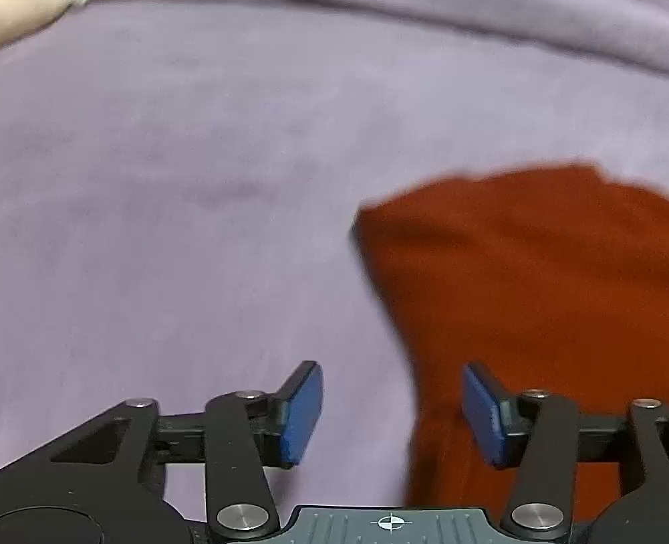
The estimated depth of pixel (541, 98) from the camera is 18 inches.
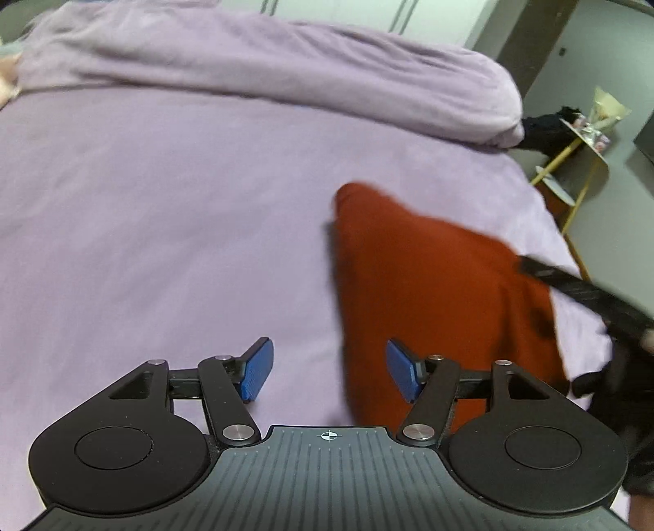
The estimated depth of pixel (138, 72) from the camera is 17 inches.
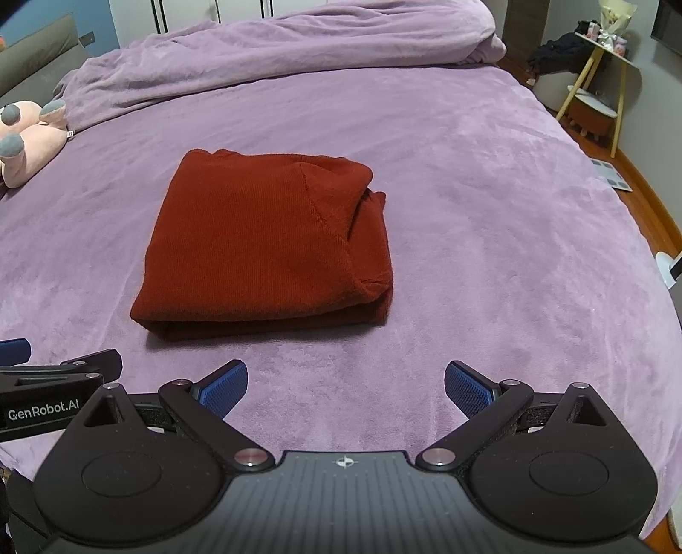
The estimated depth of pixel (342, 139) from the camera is 18 inches.
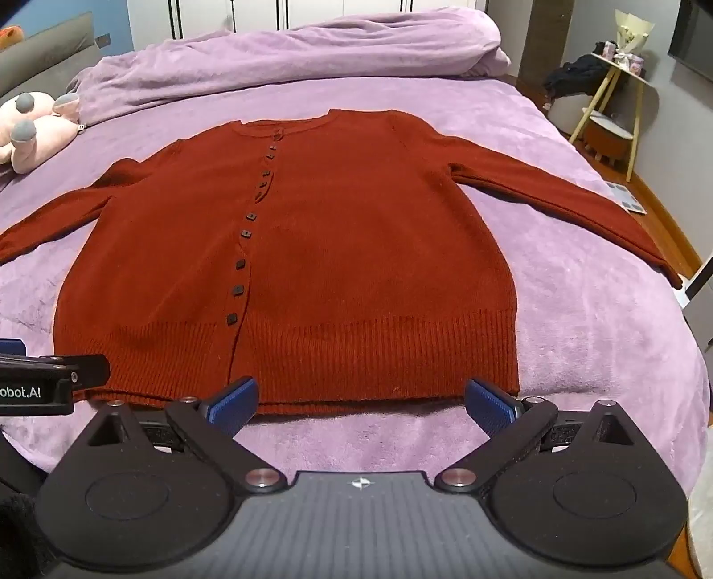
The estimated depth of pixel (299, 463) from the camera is 8 inches.
